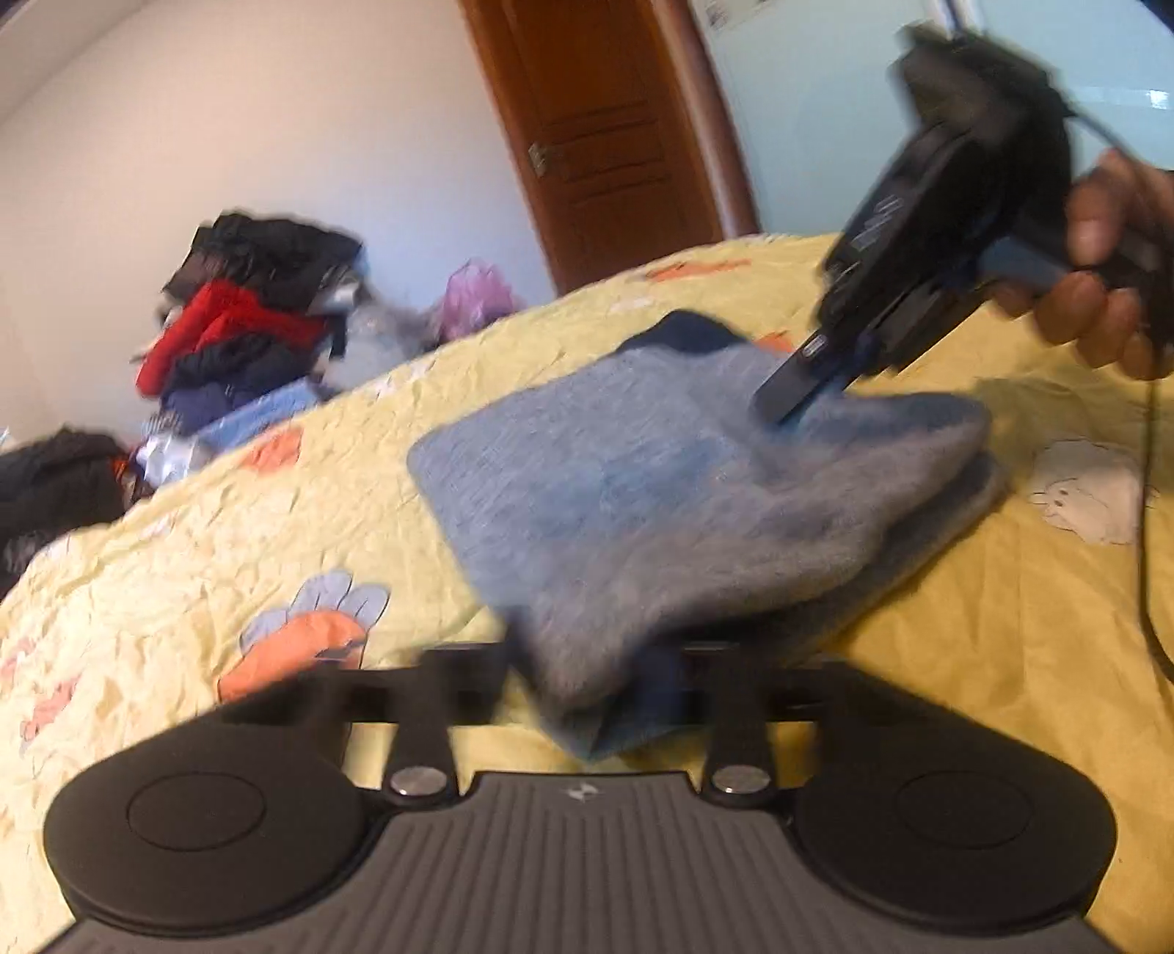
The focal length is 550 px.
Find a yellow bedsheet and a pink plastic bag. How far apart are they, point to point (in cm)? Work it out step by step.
Yellow bedsheet: at (124, 624), depth ≈ 29.0 cm
Pink plastic bag: at (478, 296), depth ≈ 197.4 cm
Difference in the image plane ≈ 82.9 cm
Depth difference = 197.4 − 29.0 = 168.4 cm
Straight-line distance = √(difference in the image plane² + depth difference²) = √(82.9² + 168.4²) = 187.7 cm
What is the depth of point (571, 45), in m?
1.881
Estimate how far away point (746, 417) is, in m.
0.204
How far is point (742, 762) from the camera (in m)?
0.063
